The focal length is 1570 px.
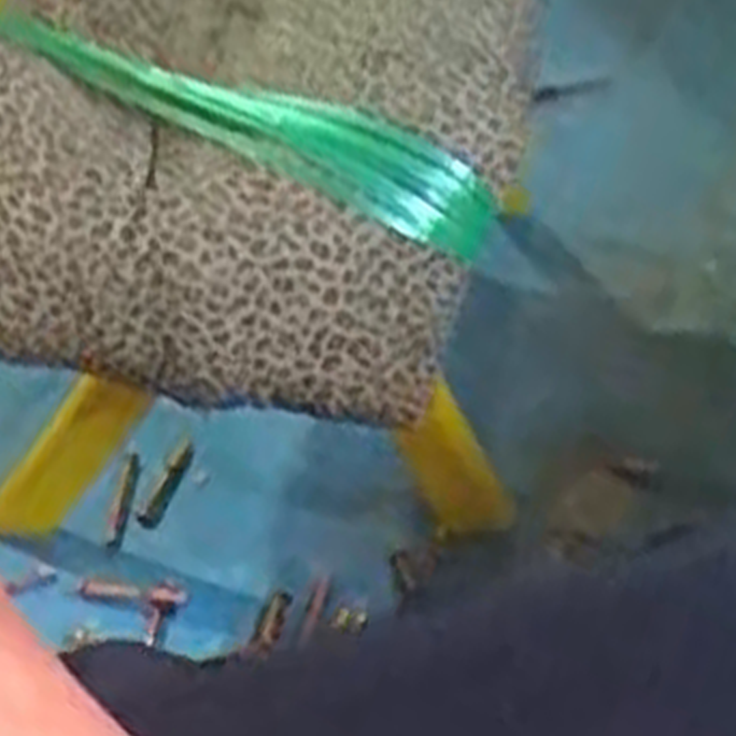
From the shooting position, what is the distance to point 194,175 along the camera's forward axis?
2.405ft

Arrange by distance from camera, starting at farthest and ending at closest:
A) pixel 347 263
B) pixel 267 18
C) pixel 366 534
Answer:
pixel 366 534 → pixel 267 18 → pixel 347 263

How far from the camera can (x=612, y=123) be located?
107.2cm

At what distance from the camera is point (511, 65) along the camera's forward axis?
74.6cm

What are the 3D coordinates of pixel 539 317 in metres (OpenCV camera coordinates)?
(0.110, -0.033, 1.014)

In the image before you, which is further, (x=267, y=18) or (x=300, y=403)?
(x=267, y=18)

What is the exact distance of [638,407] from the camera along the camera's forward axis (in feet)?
3.149

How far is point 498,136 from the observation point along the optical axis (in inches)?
28.45

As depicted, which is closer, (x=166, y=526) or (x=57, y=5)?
(x=57, y=5)

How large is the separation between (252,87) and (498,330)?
29.8 centimetres

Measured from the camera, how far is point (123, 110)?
0.774 metres

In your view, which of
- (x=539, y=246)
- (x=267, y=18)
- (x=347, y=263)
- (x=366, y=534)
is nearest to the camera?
(x=347, y=263)

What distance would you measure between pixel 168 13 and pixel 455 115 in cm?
20.9

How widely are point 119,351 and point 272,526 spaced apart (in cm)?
23.8

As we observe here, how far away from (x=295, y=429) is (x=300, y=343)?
0.791ft

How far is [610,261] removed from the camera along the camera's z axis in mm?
1021

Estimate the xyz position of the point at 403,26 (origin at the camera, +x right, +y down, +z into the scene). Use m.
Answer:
(0.018, -0.163, 0.772)

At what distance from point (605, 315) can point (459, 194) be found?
294mm

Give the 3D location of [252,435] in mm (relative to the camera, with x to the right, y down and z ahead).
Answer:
(-71, 42, 976)

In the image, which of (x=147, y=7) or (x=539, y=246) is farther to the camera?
(x=539, y=246)

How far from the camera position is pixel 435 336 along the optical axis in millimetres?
738

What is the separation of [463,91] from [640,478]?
11.45 inches

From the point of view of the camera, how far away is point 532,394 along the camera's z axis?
0.974 metres
